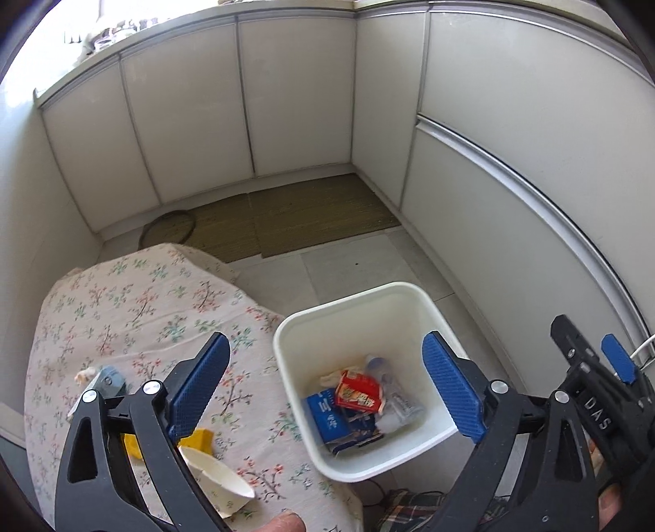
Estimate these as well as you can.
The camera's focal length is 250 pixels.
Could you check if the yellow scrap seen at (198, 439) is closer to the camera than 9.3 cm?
No
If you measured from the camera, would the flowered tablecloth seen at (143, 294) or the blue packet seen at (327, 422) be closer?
The flowered tablecloth
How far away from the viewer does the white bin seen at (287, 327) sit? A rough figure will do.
32 cm
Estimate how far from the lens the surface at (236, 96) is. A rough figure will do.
66 cm
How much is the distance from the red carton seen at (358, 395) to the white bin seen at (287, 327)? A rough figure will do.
19 cm
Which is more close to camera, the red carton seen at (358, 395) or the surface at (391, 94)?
The red carton seen at (358, 395)
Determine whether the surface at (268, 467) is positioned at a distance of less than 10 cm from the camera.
No
